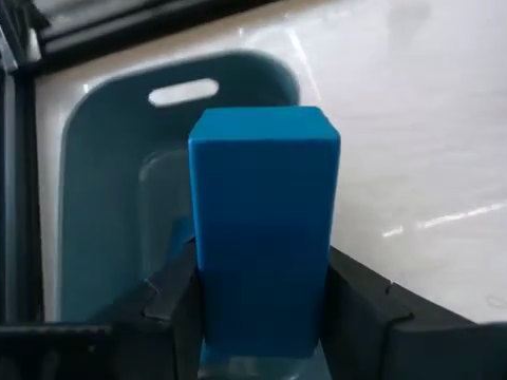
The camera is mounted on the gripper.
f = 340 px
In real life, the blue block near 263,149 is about 2.5 in long.
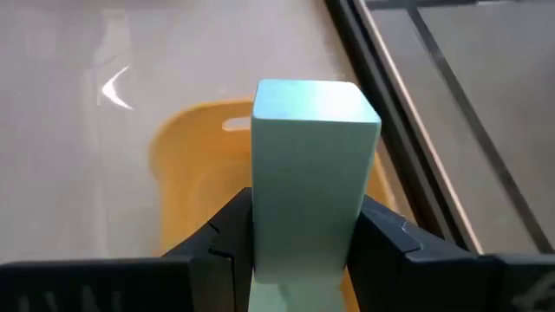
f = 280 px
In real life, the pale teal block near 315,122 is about 2.4 in long.
